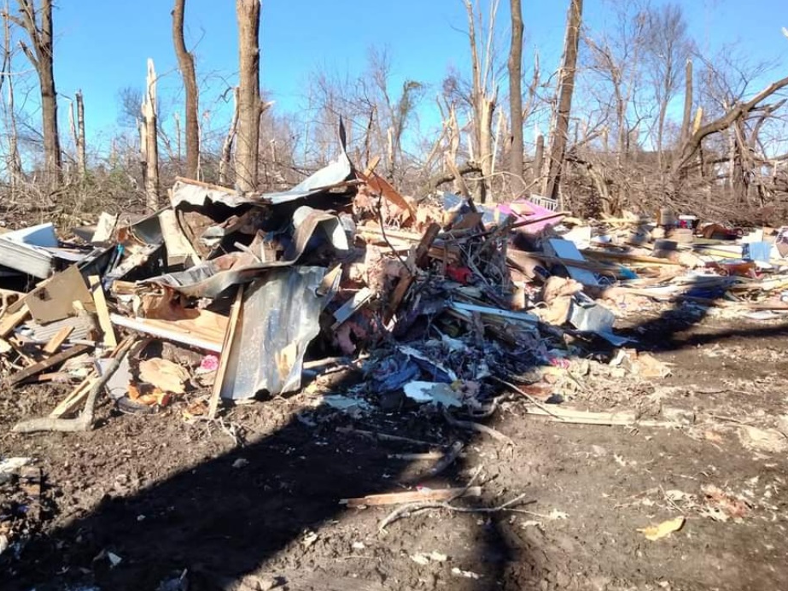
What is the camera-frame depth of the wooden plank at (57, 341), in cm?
501.6
